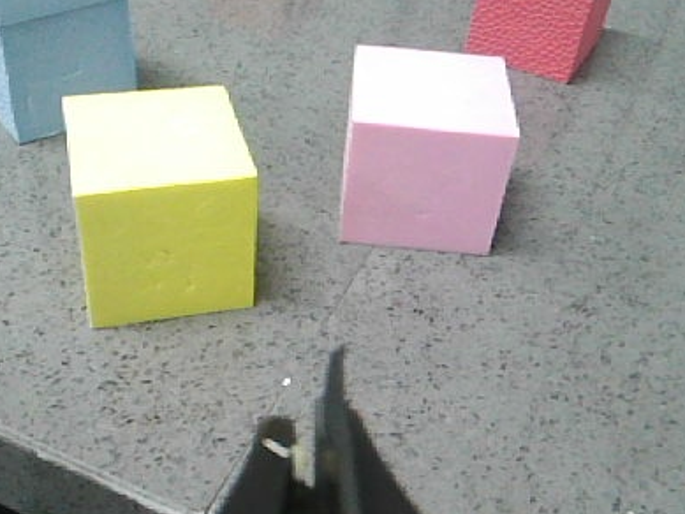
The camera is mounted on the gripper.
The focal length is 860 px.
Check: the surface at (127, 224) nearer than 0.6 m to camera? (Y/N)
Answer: Y
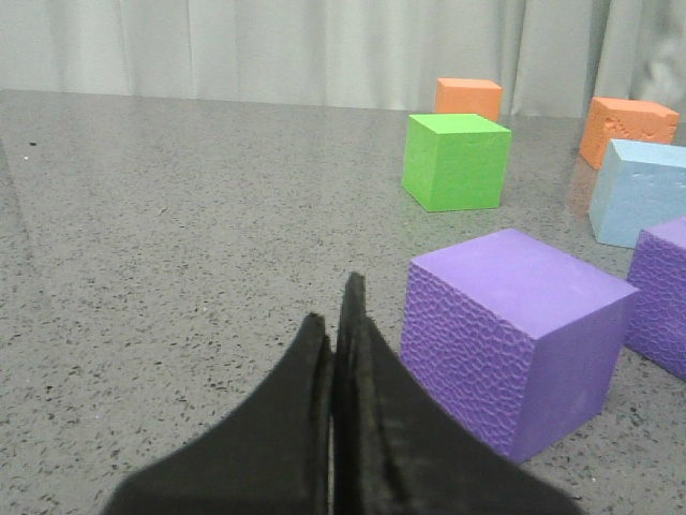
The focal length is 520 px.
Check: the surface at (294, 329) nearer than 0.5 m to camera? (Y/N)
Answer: Y
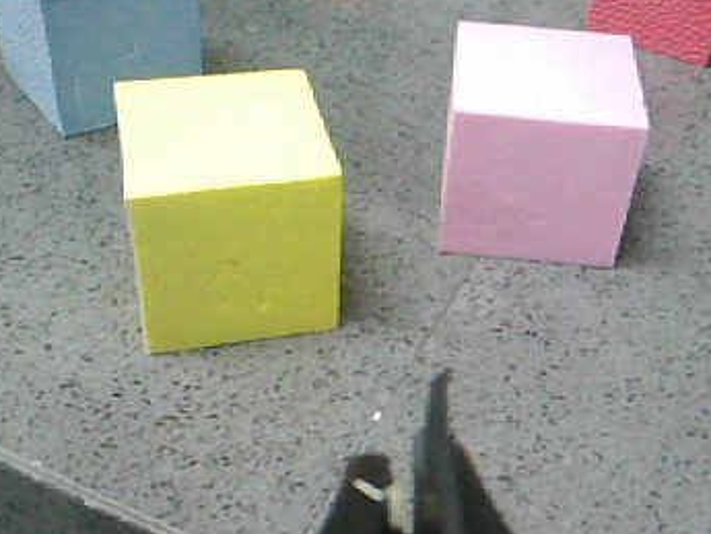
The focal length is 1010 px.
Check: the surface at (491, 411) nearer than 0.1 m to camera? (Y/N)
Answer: N
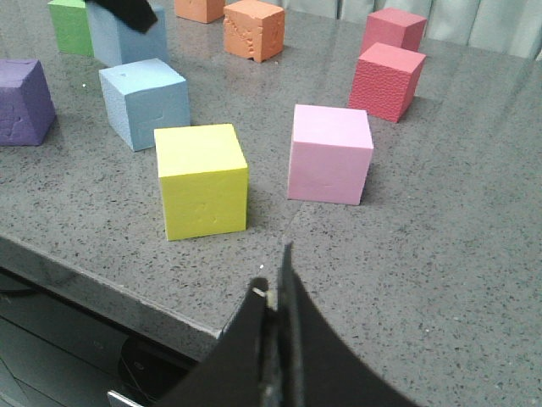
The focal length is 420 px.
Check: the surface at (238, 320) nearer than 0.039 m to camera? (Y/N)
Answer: N
